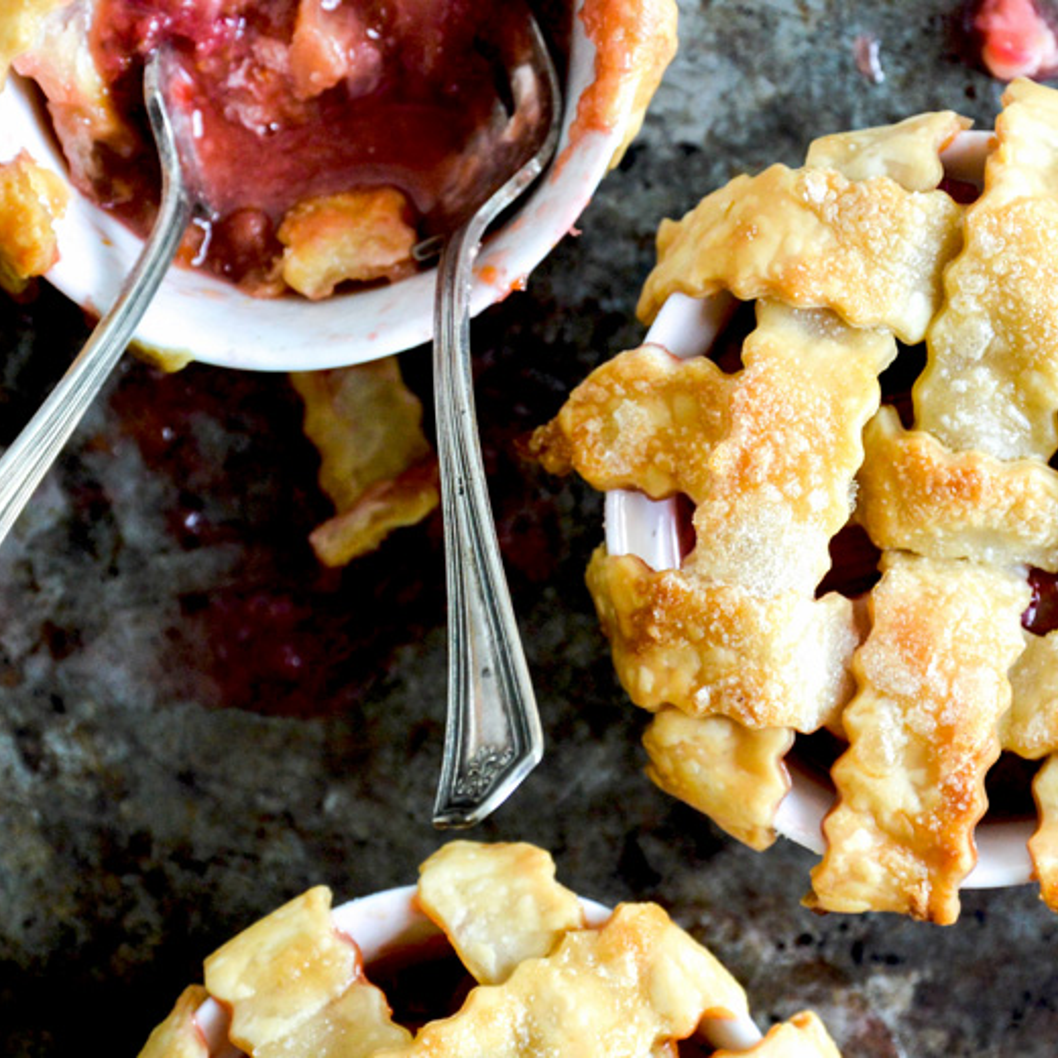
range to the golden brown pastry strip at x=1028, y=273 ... 29.3 cm
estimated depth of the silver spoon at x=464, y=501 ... 30.5 cm
